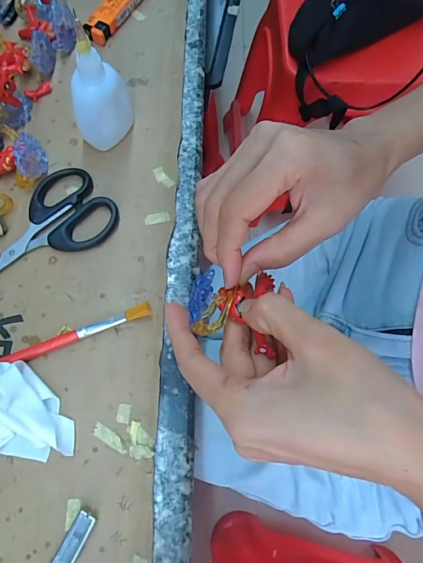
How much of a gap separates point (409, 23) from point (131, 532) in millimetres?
852

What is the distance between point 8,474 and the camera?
22.8cm

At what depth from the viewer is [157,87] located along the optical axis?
313mm

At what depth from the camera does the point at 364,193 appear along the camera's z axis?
0.214m

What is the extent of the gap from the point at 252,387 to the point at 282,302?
0.045 metres

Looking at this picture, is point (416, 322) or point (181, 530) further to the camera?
point (416, 322)

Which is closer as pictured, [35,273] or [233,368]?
[233,368]

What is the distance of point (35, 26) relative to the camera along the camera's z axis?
31.2 centimetres

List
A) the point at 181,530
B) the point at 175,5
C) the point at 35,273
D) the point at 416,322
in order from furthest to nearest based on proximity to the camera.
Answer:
1. the point at 175,5
2. the point at 416,322
3. the point at 35,273
4. the point at 181,530

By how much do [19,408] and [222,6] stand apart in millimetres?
751

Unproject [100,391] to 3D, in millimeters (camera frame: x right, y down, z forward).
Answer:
(-72, 70, 244)

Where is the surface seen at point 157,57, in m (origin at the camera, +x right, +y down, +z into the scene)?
(-0.047, -0.197, 0.320)

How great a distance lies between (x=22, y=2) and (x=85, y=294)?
0.287 metres

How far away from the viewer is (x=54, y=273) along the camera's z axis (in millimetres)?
264

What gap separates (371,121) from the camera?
245 mm

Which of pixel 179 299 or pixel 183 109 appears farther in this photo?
pixel 183 109

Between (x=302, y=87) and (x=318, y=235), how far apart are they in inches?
21.48

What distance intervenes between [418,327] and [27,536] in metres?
0.295

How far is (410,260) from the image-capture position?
33.4 cm

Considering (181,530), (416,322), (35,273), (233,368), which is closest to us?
(233,368)

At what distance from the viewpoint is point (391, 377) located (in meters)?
0.170

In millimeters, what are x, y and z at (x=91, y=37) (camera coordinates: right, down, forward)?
(-107, -217, 319)

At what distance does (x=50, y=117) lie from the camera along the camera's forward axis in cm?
30.1
